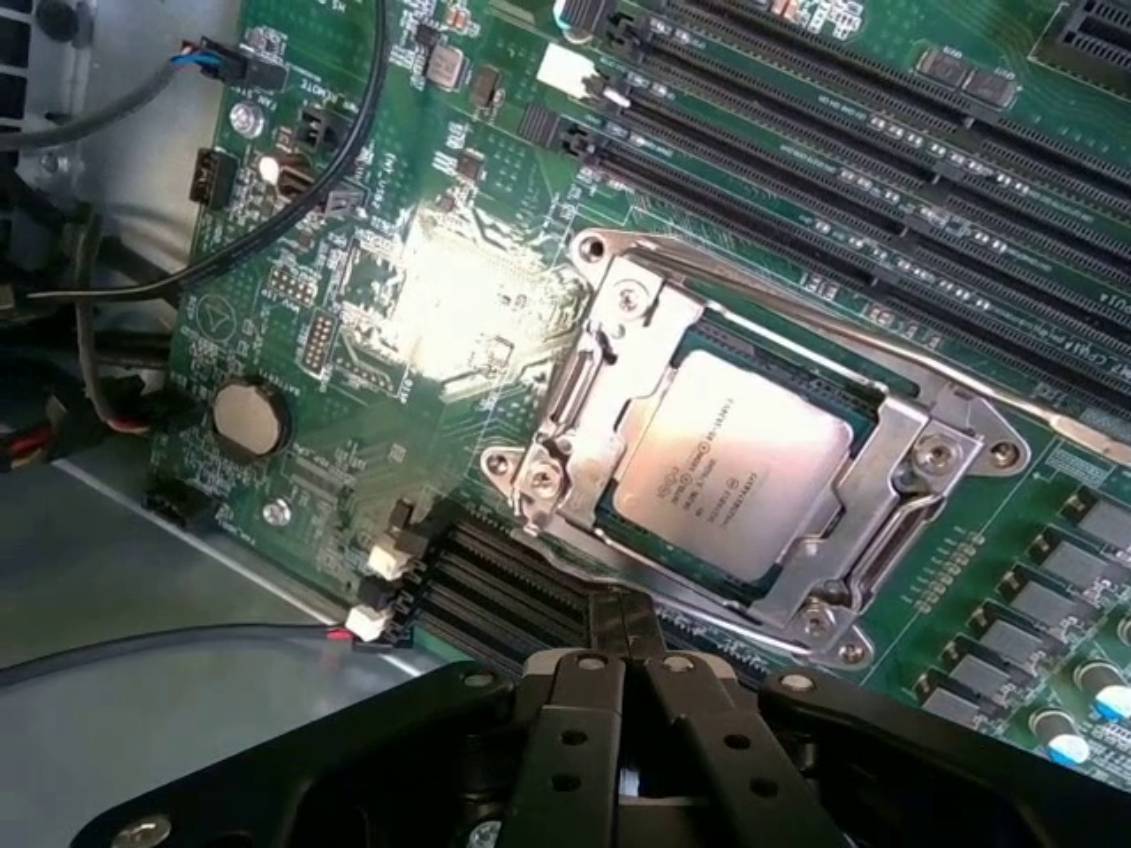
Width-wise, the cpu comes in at 40 mm.
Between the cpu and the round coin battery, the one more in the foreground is the cpu.
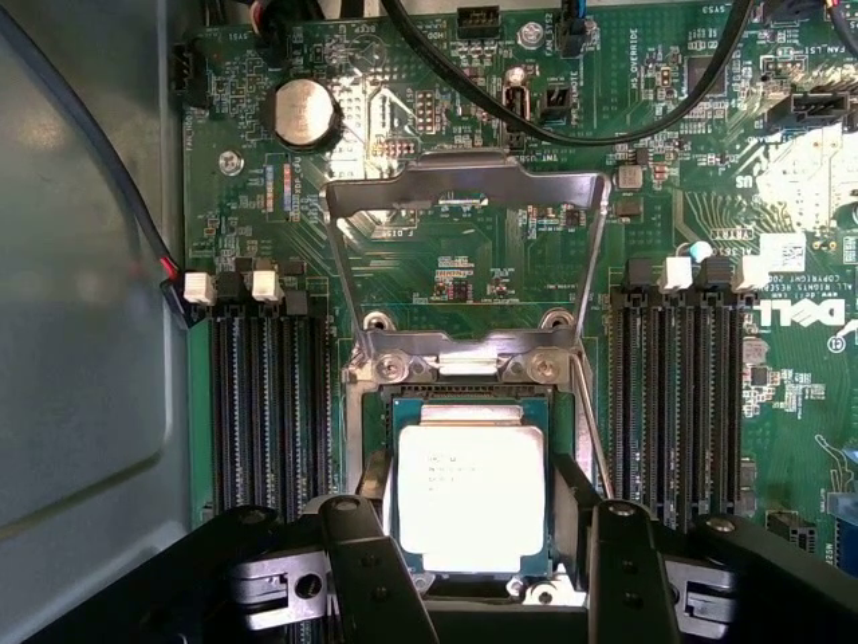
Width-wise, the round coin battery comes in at 22 mm.
